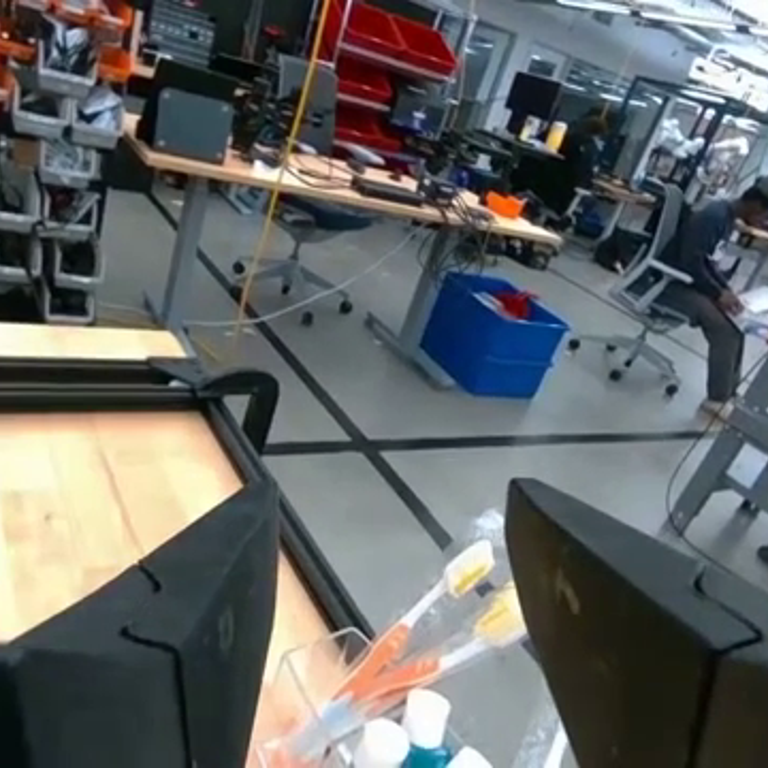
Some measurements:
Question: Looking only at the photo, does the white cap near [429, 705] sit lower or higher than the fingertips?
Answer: lower

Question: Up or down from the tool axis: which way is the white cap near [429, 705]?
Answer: down

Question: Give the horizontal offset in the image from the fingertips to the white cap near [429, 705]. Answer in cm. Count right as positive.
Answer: 4.3

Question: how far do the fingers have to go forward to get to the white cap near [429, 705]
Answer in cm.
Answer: 18.0

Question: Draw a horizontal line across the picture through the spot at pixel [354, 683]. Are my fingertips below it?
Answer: no

